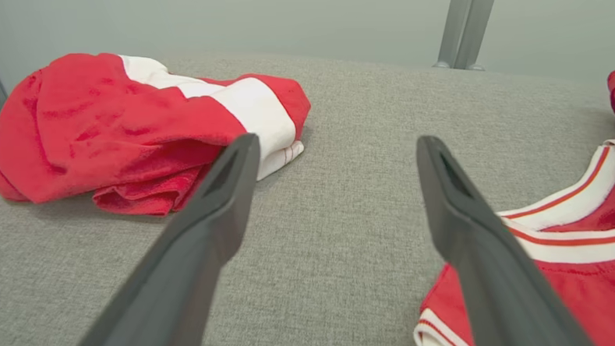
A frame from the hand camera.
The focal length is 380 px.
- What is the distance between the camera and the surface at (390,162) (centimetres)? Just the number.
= 27.9
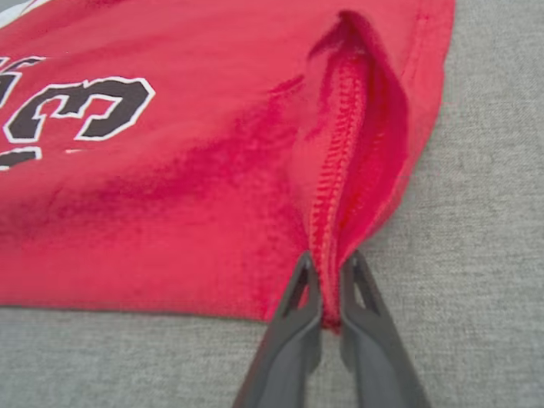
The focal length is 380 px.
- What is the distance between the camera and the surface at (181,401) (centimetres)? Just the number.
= 11.2
